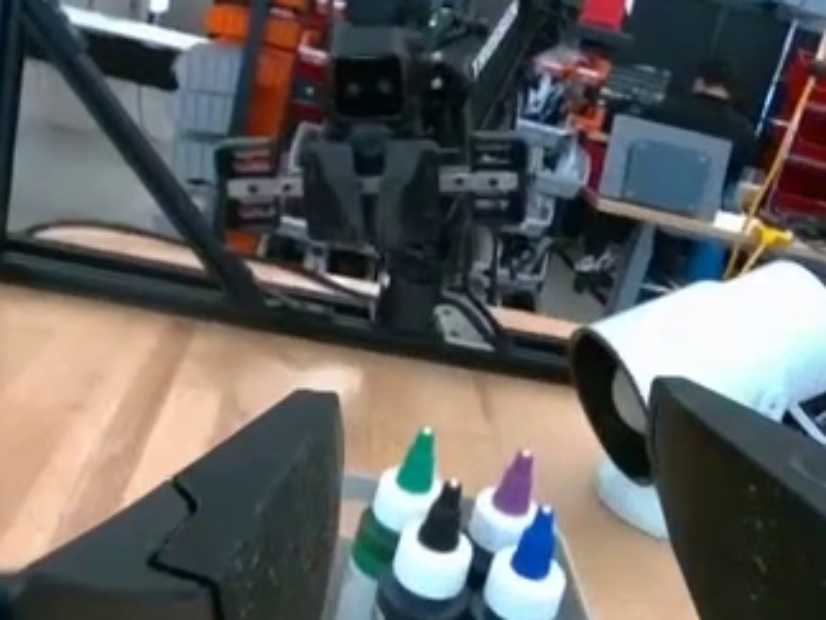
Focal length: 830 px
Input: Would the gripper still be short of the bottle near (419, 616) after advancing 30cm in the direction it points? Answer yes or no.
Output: no
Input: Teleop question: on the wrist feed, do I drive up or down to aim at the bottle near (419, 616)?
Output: down
